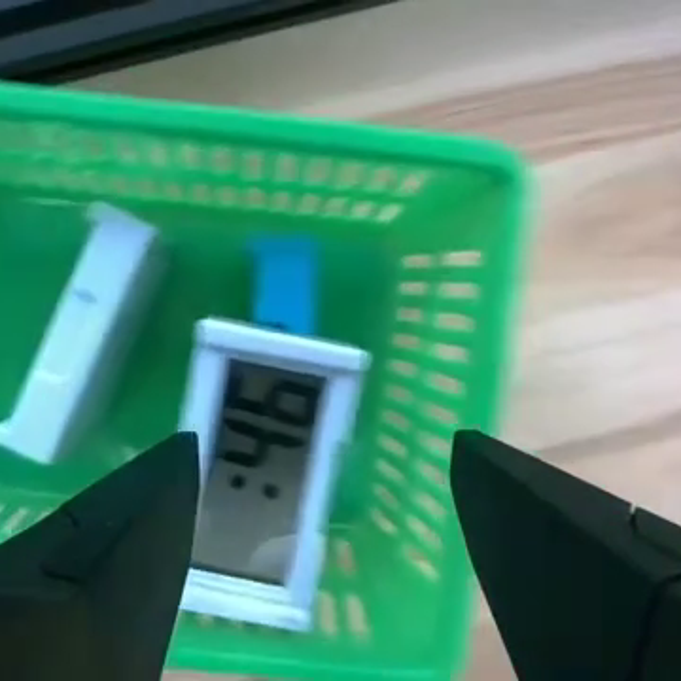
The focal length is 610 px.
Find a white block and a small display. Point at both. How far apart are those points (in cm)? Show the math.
White block: at (74, 339), depth ≈ 14.0 cm
Small display: at (267, 464), depth ≈ 12.9 cm
Gap across the image ≈ 5.2 cm
Depth gap = 14.0 − 12.9 = 1.1 cm
Distance = √(gap across the image² + depth gap²) = √(5.2² + 1.1²) = 5.3 cm
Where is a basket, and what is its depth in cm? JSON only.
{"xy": [137, 114], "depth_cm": 11.5}
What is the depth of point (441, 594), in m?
0.129
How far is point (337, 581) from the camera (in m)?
0.153
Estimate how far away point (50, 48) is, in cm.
15.0
